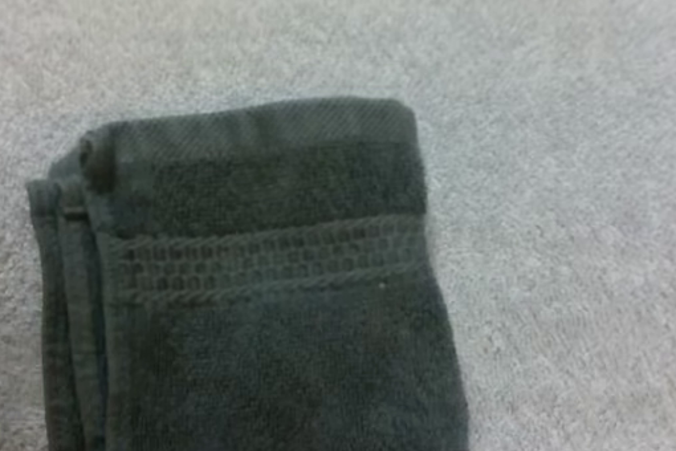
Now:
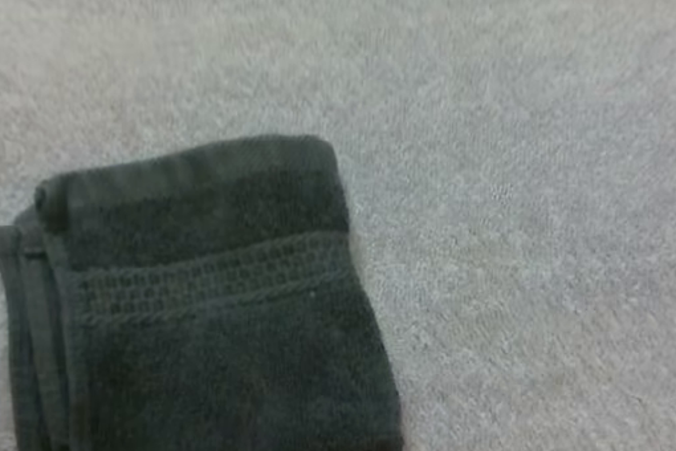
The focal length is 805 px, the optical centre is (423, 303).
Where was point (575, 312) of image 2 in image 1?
[667, 326]
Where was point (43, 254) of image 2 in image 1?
[84, 215]
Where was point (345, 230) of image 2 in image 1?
[422, 212]
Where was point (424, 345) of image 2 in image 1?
[497, 349]
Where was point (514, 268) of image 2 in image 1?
[604, 270]
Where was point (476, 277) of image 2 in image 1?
[560, 276]
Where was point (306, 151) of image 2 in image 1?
[387, 119]
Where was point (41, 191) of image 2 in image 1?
[87, 144]
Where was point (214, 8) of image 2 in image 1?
out of view
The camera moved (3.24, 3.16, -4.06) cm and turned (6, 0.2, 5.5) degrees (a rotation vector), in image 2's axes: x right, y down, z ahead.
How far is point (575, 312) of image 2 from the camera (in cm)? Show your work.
Same point in image 1: (667, 326)
Lens distortion: small
Corrected for the turn = (667, 326) rotated by (-6, -0.2, -5.5) degrees = (671, 387)
Parallax in x = 671 − 575 = 96 px
Pixels from centre = 671 − 423 = 248 px
Depth = (focal length × move right − pixels from centre × move ahead) / parallax = (805 × 3.24 − 248 × (-4.06)) / 96 = (2608.2 − (-1006.88)) / 96 = 3615.08 / 96 = 37.7 cm
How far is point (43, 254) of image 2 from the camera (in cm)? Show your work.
Same point in image 1: (84, 215)
Lens distortion: small
Corrected for the turn = (84, 215) rotated by (-6, -0.2, -5.5) degrees = (79, 332)
Parallax in y = 332 − 254 = 78 px
Pixels from centre = 332 − 303 = 29 px
Depth = (focal length × move down − pixels from centre × move ahead) / parallax = (805 × 3.16 − 29 × (-4.06)) / 78 = (2543.8 − (-117.74)) / 78 = 2661.54 / 78 = 34.1 cm
